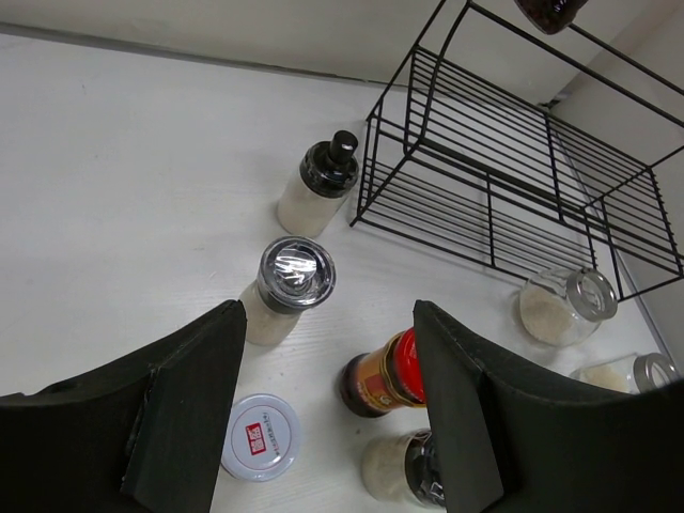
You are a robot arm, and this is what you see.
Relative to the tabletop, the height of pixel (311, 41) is 3.6 cm.
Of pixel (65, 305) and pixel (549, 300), pixel (549, 300) is higher.
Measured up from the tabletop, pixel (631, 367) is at 8.7 cm.
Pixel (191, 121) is 0.0 cm above the tabletop.
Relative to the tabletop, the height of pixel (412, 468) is 9.9 cm.
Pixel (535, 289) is 5.2 cm above the tabletop.
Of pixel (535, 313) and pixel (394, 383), pixel (394, 383) is higher.
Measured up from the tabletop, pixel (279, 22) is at 5.6 cm.
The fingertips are 28.7 cm off the tabletop.
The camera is 41.9 cm above the tabletop.
